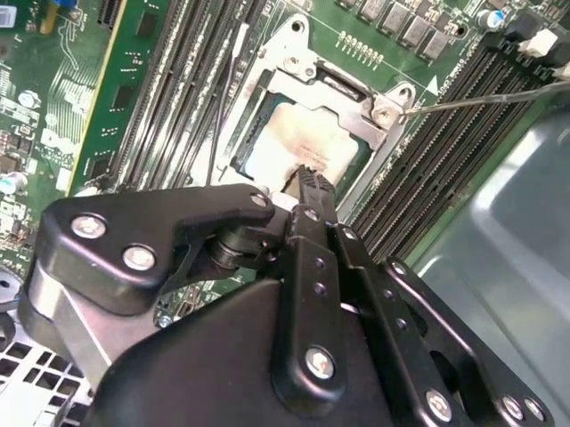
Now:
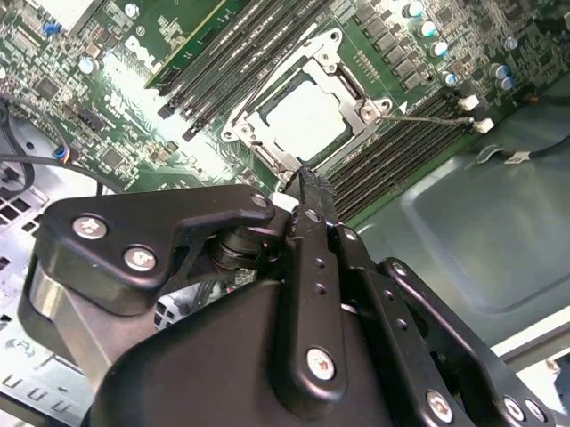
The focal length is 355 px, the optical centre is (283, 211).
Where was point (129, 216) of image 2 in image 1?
on the gripper
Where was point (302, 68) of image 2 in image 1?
[268, 89]
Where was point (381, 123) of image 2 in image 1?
[407, 120]
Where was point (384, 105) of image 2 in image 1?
[403, 94]
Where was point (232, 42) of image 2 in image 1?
[162, 91]
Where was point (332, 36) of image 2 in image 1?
[295, 28]
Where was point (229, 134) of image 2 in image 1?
hidden
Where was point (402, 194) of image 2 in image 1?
[469, 202]
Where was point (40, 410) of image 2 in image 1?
out of view
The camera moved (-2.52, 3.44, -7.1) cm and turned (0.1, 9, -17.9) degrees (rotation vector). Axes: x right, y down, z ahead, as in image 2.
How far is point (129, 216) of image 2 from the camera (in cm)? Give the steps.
Match in image 1: it moves with the camera, so can't triangulate
Estimated depth ≈ 7.8 cm
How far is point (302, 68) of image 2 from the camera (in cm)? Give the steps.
Match in image 1: (268, 89)
Lens distortion: small
Corrected for the turn = (268, 89) rotated by (-0.1, -9, 17.9) degrees = (251, 81)
Disparity in x = 251 - 302 = -51 px
Pixels from centre = 251 - 283 = -32 px
Depth = (focal length × move right - pixels from centre × move ahead) / disparity = (355 × (-2.52) - (-32) × (-7.1)) / (-51) = (-894.6 - 227.2) / (-51) = -1121.8 / (-51) = 22.0 cm
